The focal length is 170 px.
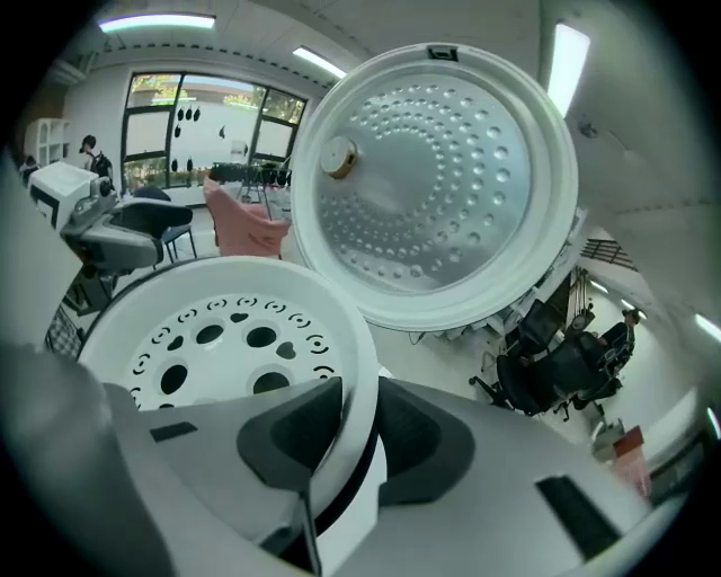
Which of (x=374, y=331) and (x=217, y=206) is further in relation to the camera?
(x=374, y=331)

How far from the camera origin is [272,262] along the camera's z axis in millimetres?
151

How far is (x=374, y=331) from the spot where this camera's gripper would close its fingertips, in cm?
157.2

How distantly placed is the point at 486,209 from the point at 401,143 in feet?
0.288

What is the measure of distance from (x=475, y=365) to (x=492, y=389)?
36.2 cm

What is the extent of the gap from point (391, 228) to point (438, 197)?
1.84 inches

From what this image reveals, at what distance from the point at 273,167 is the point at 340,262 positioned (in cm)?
334.3

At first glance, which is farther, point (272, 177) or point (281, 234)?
point (272, 177)

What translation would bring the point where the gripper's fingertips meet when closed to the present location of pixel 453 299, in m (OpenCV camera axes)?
(0.076, -0.049, 0.013)

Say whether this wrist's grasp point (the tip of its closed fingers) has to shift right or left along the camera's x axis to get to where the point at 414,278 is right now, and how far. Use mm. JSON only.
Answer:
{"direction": "right", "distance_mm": 52}

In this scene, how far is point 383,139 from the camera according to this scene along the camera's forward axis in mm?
121

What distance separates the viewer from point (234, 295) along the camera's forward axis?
0.506 ft

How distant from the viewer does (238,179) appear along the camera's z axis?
1.981 metres

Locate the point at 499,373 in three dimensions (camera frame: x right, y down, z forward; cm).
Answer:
(114.8, 66.1, 110.9)

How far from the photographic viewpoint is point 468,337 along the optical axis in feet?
6.718

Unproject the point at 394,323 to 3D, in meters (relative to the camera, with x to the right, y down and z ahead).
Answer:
(0.030, 0.027, 0.148)

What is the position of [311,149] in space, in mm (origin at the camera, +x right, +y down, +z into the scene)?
(-59, -171, 161)

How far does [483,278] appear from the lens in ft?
0.340

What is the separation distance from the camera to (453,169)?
0.326ft

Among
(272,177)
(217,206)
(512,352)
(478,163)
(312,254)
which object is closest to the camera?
(478,163)

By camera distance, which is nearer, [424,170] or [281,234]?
[424,170]

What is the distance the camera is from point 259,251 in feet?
4.621

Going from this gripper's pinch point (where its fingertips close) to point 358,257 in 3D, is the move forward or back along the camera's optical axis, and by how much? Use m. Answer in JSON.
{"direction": "forward", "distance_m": 0.065}

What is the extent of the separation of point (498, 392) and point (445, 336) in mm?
865

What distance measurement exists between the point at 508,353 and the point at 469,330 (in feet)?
2.776

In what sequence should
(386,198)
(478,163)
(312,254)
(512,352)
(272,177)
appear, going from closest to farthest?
1. (478,163)
2. (386,198)
3. (312,254)
4. (512,352)
5. (272,177)

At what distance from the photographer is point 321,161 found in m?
0.156
